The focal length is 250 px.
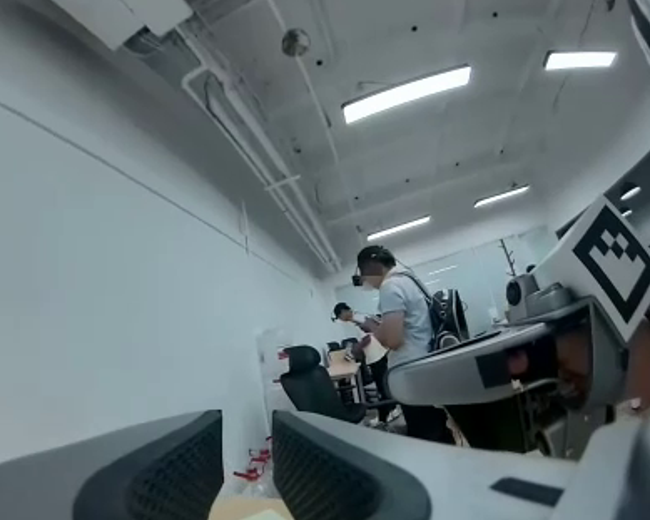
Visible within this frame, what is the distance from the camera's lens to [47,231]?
560 millimetres

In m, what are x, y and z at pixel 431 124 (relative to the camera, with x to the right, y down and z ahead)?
(1.693, -2.048, 3.762)

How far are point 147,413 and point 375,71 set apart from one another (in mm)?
3601

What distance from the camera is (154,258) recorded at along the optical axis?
110.3cm

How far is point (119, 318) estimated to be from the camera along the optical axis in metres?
0.781

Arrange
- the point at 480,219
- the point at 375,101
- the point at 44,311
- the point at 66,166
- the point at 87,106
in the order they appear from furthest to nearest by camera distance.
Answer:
the point at 480,219 → the point at 375,101 → the point at 87,106 → the point at 66,166 → the point at 44,311

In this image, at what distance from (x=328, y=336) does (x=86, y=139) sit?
4613 mm

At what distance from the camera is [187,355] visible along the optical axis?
1.122m

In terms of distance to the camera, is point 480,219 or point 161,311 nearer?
point 161,311

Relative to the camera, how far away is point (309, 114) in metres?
3.017

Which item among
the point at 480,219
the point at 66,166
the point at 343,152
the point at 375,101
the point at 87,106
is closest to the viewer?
the point at 66,166

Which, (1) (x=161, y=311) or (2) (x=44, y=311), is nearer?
(2) (x=44, y=311)

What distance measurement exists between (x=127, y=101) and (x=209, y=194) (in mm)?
959

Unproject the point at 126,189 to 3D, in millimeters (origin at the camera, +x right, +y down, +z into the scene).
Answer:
(-989, -399, 1026)

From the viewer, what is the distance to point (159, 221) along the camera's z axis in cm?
122.9

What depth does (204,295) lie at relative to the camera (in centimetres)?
145.1

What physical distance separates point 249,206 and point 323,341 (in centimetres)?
268.0

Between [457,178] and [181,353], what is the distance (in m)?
5.617

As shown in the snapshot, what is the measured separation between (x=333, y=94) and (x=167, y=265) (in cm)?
271.9

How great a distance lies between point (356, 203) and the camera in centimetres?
534.3

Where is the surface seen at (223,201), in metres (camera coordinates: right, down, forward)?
(-0.909, -0.560, 2.178)

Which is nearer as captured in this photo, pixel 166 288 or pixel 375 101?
pixel 166 288

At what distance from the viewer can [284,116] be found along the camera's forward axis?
2.908 metres
